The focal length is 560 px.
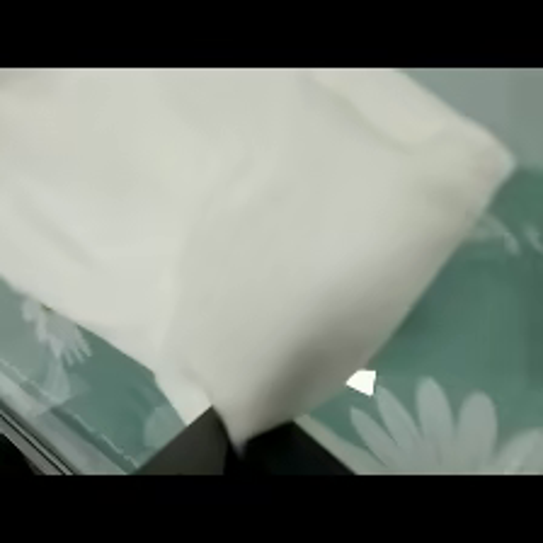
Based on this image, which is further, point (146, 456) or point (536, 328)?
point (146, 456)

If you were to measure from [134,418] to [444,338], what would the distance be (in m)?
0.28

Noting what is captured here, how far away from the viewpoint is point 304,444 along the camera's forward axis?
15.0 cm

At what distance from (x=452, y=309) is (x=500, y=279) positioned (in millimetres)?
21

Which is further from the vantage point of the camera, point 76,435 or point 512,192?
point 76,435

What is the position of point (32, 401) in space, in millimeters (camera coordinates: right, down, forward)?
(-202, 99, 554)

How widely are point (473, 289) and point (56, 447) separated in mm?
464

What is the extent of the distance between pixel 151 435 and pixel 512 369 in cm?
28.1

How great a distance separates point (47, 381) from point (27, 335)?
0.05 metres

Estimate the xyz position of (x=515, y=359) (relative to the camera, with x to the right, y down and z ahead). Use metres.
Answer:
(0.092, 0.019, 0.184)

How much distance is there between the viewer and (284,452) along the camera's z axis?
143mm

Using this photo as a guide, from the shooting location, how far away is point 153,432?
1.326 ft

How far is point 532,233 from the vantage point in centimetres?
16.6

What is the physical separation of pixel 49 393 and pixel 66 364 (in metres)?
0.06

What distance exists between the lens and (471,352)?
0.19 meters

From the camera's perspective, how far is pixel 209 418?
168 millimetres

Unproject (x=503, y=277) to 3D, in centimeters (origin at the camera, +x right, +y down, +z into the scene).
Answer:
(8.5, -0.8, 17.7)

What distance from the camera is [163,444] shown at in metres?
0.40

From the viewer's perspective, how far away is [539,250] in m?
0.17

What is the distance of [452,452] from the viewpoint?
0.705 feet
